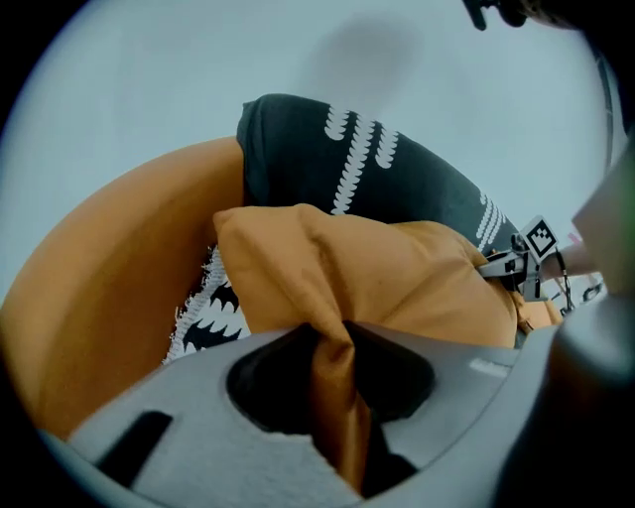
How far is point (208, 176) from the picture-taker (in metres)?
0.180

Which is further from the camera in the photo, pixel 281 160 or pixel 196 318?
pixel 281 160

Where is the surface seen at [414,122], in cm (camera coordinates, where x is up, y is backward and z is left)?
(35.3, -29.7, -25.5)

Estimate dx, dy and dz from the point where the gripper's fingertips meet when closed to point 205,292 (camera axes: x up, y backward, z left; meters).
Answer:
(-0.006, -0.070, 0.174)

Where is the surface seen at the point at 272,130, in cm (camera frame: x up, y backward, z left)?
(26.1, -26.5, 10.6)

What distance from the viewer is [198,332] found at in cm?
13.6

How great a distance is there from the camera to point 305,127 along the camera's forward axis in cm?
27.1

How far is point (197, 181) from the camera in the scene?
0.531ft

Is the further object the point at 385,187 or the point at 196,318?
the point at 385,187

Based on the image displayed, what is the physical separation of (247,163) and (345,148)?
21.6cm

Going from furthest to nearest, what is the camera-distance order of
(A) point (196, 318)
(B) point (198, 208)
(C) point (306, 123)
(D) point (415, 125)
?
1. (D) point (415, 125)
2. (C) point (306, 123)
3. (B) point (198, 208)
4. (A) point (196, 318)

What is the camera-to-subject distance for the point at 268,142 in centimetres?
27.6

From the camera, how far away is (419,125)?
0.300 metres

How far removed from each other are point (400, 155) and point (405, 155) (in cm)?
1.5

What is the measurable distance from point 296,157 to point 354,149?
0.134 m

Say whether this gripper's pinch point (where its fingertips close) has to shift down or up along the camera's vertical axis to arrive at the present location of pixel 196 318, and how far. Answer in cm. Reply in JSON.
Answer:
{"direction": "down", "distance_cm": 3.3}

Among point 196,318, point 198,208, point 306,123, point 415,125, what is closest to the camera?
point 196,318

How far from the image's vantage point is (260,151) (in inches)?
10.82

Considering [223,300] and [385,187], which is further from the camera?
[385,187]

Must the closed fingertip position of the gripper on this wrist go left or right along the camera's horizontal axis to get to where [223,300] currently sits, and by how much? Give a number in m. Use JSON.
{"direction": "left", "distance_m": 0.139}

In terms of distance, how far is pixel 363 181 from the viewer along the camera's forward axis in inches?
13.18

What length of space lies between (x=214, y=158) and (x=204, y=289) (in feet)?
0.683

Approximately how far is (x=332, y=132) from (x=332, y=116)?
3.9cm

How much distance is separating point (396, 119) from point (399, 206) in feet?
0.794

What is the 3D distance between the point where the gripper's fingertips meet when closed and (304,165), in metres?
0.319

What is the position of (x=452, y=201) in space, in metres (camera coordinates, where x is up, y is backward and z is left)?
(0.153, -0.369, -0.412)

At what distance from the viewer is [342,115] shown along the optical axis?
26.8cm
